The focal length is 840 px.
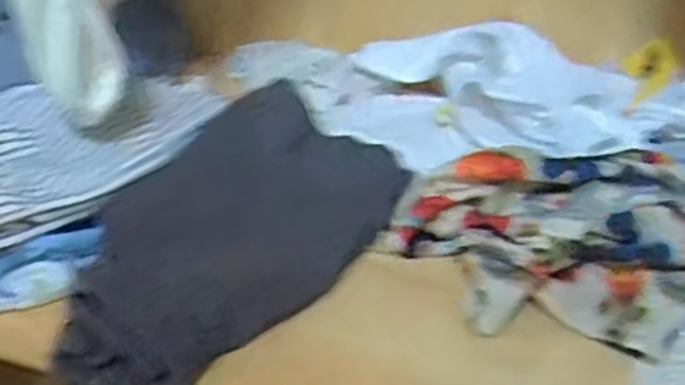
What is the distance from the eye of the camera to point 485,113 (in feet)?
2.39

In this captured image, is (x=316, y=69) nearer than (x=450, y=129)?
No

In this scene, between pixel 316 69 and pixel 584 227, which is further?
pixel 316 69

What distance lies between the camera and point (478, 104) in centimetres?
72.8

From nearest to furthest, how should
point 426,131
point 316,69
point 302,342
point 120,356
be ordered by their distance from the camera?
point 120,356 → point 302,342 → point 426,131 → point 316,69

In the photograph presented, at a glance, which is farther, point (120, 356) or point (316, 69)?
point (316, 69)

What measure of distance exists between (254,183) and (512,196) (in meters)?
0.20

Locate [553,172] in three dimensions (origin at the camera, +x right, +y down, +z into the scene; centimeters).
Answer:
(15.7, -1.5, 62.1)

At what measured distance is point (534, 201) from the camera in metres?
0.63

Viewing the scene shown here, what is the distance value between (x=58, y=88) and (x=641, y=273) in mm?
418

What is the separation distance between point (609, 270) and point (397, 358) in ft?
0.55

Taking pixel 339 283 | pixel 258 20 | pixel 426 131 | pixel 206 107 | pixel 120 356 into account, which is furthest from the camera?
pixel 258 20

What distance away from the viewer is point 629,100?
0.78 metres

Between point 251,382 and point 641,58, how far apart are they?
491 millimetres

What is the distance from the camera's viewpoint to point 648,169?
2.015ft

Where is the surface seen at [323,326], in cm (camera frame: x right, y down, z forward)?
(-1.2, 8.8, 55.3)

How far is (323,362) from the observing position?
1.689 feet

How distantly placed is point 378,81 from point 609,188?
0.894 feet

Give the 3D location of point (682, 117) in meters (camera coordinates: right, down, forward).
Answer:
(0.319, -0.070, 0.776)

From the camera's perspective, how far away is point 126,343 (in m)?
0.47

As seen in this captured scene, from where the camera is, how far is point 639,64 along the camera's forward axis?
2.565 ft

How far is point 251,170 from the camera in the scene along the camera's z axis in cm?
65.8

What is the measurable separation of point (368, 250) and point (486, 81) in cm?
20.0
